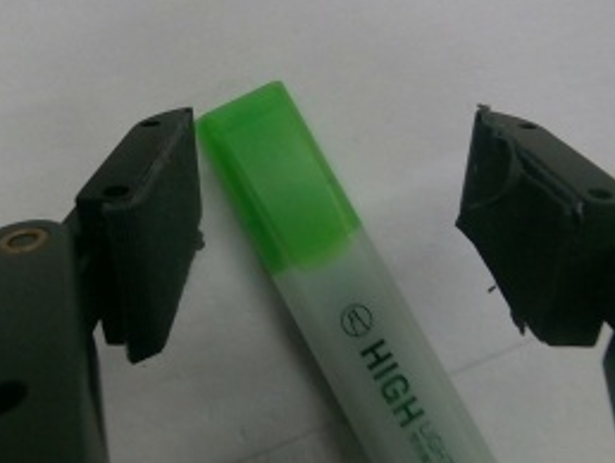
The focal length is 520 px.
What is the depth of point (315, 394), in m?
0.12
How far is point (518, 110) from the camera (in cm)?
13.9
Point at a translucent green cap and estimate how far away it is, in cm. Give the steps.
Location: (284, 192)
Endpoints: (236, 101), (321, 261)
Apparent size = √((321 − 236)² + (261 − 101)²) = 181 px
Physical size ≈ 4.0 cm
Depth = focal length × physical size ÷ apparent size = 520 × 4.0 ÷ 181 = 11.5 cm
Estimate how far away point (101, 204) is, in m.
0.07
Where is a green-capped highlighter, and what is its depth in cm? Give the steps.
Location: (411, 421)
Endpoints: (302, 327), (389, 278)
Apparent size = √((389 − 302)² + (327 − 278)²) = 100 px
Physical size ≈ 2.3 cm
Depth = focal length × physical size ÷ apparent size = 520 × 2.3 ÷ 100 = 12.0 cm
